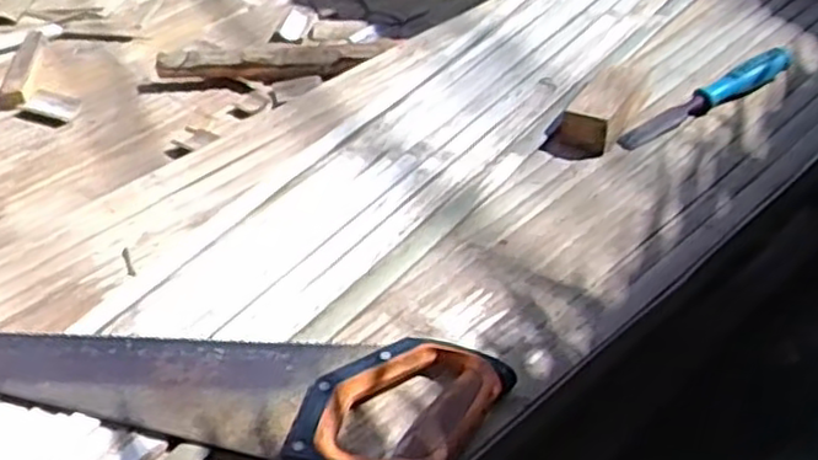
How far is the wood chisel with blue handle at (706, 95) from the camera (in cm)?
94.0
